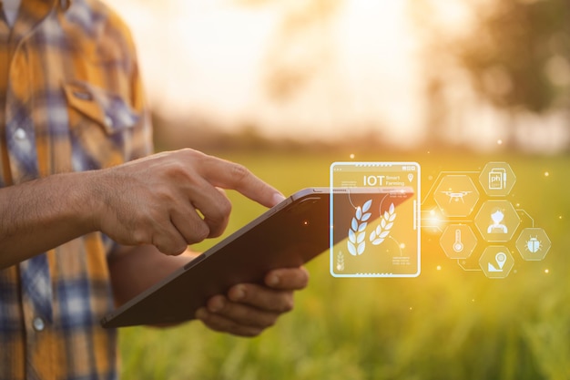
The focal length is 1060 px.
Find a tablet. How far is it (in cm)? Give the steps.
Position in the image: (249, 255)
Opposite edges: (104, 326), (412, 190)
Size in pixels = sqrt((412 - 104)^2 + (326 - 190)^2) = 337 px
True size: about 28.0 cm
Distance = focal length * true size / size in pixels = 1060 * 28.0 / 337 = 88.1 cm
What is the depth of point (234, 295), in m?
0.956
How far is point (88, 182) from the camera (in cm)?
83.2
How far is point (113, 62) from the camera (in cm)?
106.1
